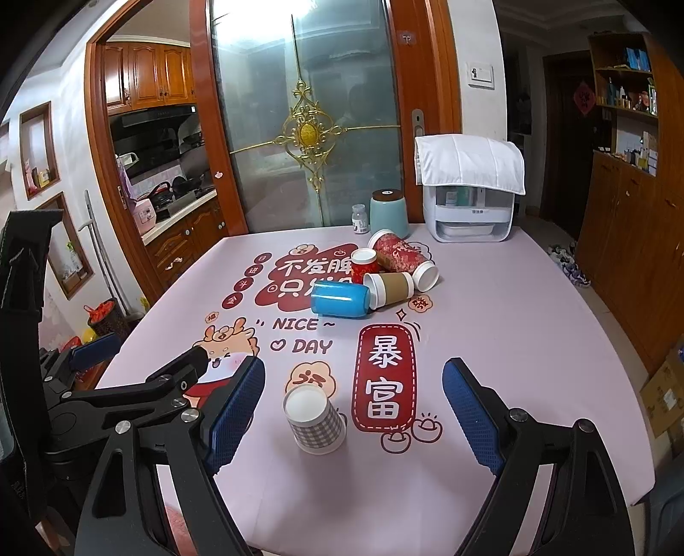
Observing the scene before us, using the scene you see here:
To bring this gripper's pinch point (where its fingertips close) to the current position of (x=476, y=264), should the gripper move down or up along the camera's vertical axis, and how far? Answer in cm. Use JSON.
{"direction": "up", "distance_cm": 10.9}

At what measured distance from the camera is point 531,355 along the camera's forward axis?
0.376 m

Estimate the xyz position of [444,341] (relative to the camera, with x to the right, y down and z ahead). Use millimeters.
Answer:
(158, 84, 433)

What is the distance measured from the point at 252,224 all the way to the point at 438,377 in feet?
2.926

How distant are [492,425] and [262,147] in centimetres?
96.9

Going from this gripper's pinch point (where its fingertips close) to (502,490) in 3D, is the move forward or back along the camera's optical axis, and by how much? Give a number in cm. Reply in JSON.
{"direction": "back", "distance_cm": 8.3}

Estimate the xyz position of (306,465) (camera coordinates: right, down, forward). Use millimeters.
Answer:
(-62, 226, 287)

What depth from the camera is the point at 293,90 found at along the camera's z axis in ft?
2.124

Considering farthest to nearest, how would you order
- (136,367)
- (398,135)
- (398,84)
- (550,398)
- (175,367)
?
(398,135), (398,84), (136,367), (550,398), (175,367)

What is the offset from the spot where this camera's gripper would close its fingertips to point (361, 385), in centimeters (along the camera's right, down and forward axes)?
(1.0, 10.3, 25.6)

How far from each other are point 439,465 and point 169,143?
2.843 metres

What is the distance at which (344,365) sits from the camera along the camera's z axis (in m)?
0.420

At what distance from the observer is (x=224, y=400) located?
0.269ft

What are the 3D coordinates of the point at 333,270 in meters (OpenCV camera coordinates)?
(-0.051, -0.059, 0.660)

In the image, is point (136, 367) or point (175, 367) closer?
point (175, 367)

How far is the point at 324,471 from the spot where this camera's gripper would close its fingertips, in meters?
0.247

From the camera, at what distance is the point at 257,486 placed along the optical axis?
260 mm

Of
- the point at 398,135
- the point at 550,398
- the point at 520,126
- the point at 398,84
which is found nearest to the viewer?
the point at 550,398

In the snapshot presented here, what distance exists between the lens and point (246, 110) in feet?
2.262

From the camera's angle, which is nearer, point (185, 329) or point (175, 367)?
point (175, 367)

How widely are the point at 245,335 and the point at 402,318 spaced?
1.035 ft

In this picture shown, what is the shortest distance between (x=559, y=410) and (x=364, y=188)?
83.3 cm

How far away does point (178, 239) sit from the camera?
149.8 centimetres

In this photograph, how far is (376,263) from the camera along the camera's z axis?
54.8 centimetres

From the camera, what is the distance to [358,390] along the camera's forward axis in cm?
37.8

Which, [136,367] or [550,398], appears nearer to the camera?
[550,398]

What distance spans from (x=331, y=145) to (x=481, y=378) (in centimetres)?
78.5
